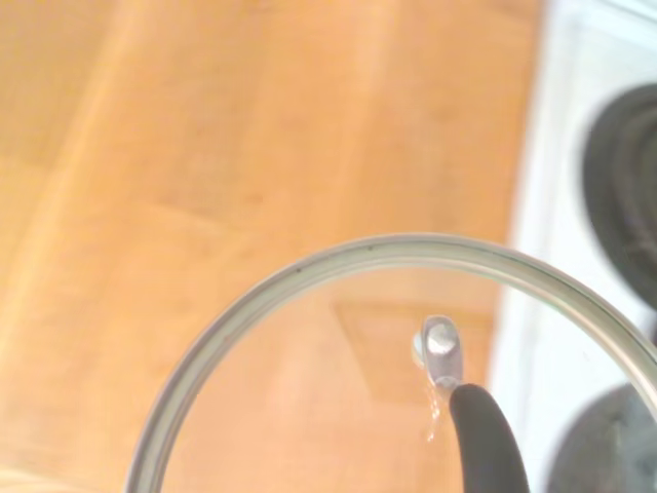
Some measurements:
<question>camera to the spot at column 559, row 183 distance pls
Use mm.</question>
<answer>386</answer>
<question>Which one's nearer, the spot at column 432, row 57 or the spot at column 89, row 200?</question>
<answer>spot at column 89, row 200</answer>
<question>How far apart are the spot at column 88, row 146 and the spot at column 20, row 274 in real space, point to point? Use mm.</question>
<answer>74</answer>
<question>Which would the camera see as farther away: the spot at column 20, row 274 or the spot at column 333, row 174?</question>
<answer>spot at column 333, row 174</answer>
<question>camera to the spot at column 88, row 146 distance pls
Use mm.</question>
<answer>326</answer>
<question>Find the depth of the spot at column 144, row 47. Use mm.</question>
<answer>345</answer>
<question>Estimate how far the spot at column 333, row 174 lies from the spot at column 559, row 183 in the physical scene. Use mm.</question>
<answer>145</answer>
